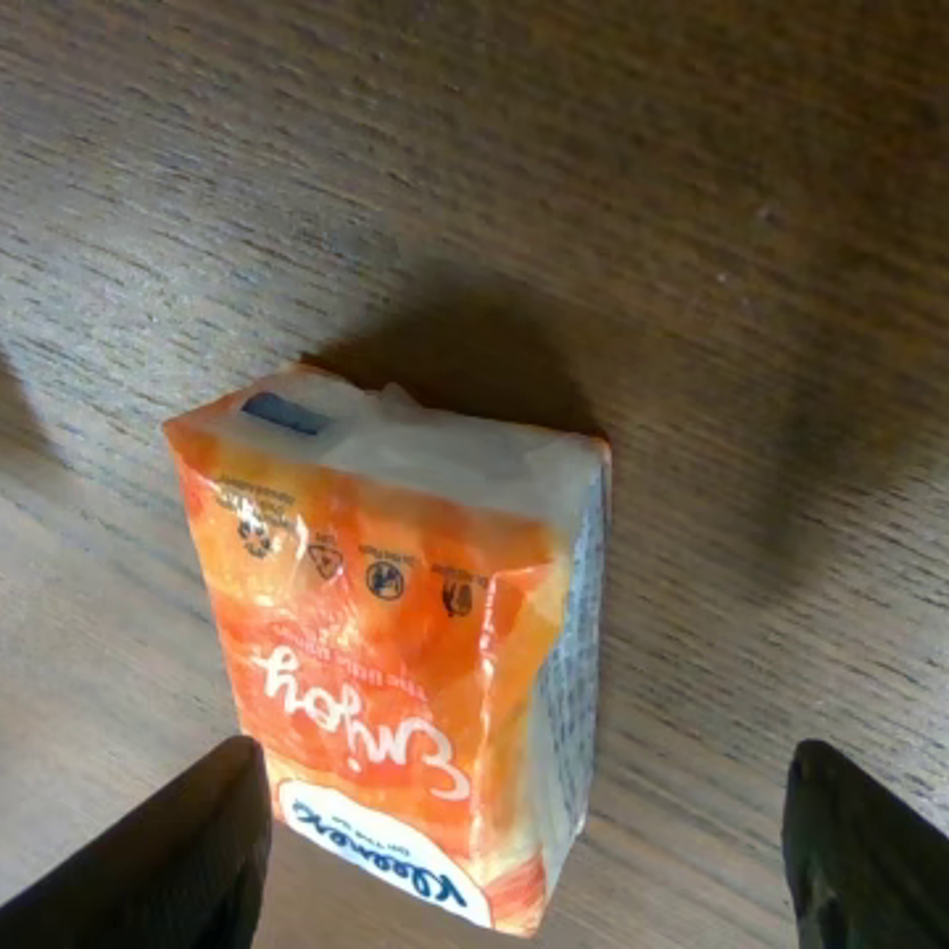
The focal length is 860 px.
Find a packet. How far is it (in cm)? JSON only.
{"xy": [402, 523], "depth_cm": 9.1}
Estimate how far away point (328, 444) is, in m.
0.102
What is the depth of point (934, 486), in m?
0.091
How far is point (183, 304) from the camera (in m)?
0.121
